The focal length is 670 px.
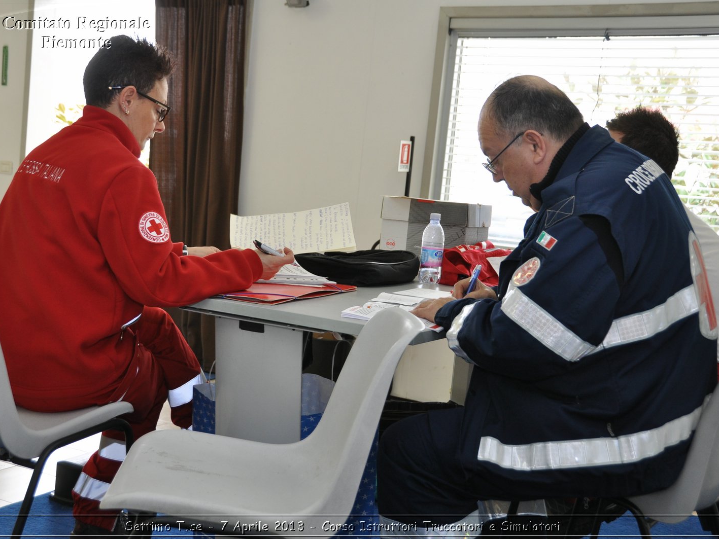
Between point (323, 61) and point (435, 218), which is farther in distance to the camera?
point (323, 61)

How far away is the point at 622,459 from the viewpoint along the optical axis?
123 cm

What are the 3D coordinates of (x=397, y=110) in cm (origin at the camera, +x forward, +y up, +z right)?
(381, 90, 22)

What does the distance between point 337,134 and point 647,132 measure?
2.15m

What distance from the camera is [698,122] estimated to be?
328 cm

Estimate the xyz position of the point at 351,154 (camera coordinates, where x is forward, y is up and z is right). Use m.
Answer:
(3.93, 0.67, -0.05)

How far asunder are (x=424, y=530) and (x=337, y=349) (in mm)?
1828

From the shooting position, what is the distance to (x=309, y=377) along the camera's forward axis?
5.58 ft

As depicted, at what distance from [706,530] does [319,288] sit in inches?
41.5

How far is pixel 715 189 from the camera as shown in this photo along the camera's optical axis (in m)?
3.27

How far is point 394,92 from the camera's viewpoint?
3.81 meters

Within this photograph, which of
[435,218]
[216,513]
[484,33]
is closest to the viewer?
[216,513]

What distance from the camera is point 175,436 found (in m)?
1.39

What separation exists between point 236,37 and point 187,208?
1.08m

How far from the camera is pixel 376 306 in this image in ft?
5.15

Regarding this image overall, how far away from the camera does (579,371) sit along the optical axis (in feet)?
4.06

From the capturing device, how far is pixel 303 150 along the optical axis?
4056mm

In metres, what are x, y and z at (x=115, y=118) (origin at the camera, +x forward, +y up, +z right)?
(1.68, 0.38, -0.62)

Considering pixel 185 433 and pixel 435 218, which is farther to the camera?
pixel 435 218

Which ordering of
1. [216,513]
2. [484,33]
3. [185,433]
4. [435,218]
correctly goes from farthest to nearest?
1. [484,33]
2. [435,218]
3. [185,433]
4. [216,513]

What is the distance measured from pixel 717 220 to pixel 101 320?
2917 millimetres

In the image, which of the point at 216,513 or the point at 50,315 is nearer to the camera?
the point at 216,513

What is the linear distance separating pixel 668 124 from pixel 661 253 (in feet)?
3.48
